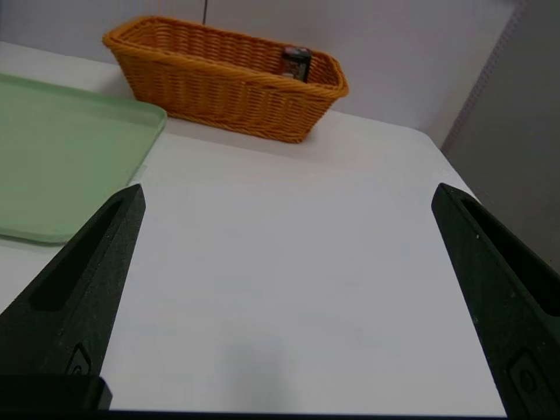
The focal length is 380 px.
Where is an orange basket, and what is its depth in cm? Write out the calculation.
Location: (228, 87)
Edge pixels: (103, 44), (330, 107)
Apparent span = √((330 − 103)² + (107 − 44)²) = 236 px
Actual span ≈ 26.5 cm
Depth = focal length × actual span / apparent span = 380 × 26.5 / 236 = 42.7 cm
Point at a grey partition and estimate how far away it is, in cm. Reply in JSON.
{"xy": [548, 116], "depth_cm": 67.9}
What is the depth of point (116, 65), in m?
0.603
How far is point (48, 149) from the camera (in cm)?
36.7
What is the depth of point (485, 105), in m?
0.687
